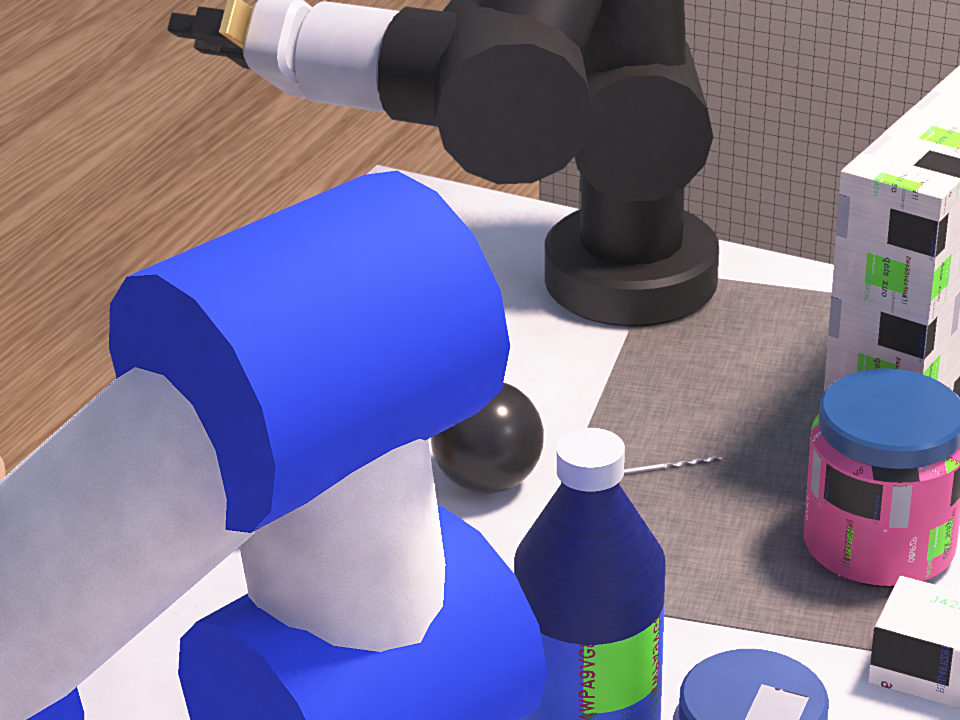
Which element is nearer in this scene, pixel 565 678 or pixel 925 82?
pixel 565 678

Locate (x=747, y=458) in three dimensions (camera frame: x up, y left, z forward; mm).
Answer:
(-59, -161, 1275)

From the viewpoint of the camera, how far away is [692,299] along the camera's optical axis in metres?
1.403

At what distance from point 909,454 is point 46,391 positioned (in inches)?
75.78

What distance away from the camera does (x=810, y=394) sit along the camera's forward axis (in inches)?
52.39

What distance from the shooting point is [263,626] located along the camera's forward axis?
0.781 meters

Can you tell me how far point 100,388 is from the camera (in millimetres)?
2866

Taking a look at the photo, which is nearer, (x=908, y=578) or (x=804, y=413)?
(x=908, y=578)

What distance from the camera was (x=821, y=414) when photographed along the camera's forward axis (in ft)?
3.764

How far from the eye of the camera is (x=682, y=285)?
54.74 inches

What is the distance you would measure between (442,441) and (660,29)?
29.9 cm

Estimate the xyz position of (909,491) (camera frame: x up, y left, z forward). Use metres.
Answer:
(-0.070, -0.228, 1.127)

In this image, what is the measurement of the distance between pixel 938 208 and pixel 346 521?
1.627 feet

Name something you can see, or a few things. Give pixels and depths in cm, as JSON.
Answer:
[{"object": "bottle", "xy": [595, 589], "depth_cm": 93.7}, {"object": "jar", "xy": [884, 477], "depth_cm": 112.5}]

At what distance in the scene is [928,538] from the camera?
1149mm

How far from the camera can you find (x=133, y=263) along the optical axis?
3.146m

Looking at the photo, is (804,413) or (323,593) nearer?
(323,593)

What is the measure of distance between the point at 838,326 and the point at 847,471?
108 mm
